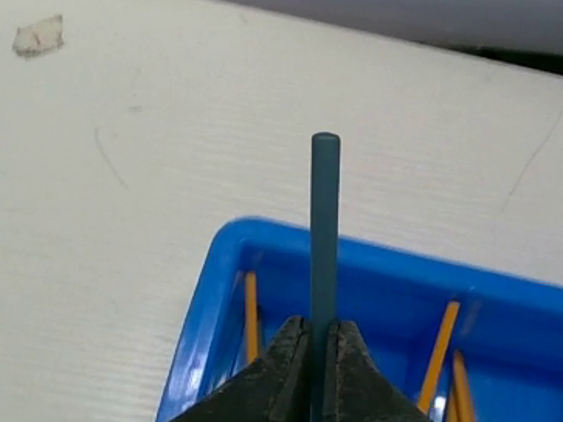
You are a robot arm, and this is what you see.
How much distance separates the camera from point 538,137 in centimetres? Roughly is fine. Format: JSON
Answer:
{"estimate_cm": 34}
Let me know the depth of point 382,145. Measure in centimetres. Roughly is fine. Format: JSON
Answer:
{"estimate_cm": 33}
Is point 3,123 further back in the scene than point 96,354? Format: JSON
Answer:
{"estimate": true}
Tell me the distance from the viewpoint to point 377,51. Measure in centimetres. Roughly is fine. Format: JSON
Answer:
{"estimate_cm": 36}
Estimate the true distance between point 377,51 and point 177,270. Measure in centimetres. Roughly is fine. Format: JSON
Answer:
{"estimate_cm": 17}
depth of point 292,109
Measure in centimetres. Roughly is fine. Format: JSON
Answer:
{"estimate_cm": 34}
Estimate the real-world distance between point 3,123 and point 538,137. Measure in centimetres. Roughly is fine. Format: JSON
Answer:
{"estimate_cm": 29}
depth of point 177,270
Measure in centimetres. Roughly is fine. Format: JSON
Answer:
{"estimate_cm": 30}
